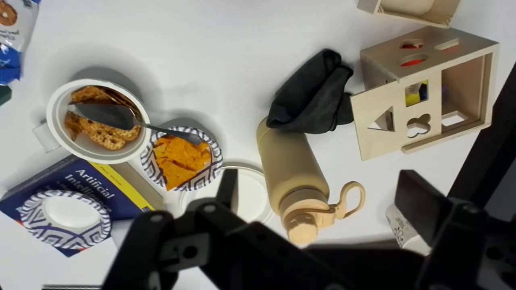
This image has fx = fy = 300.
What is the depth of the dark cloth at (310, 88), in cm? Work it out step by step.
True size ≈ 12.9 cm
Endpoints: (310, 59), (310, 133)
Apparent size = 133 − 59 = 74 px
Depth = focal length × true size / apparent size = 300 × 12.9 / 74 = 52.3 cm
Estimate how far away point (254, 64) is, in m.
0.512
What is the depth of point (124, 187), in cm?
57.1
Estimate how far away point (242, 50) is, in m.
0.498
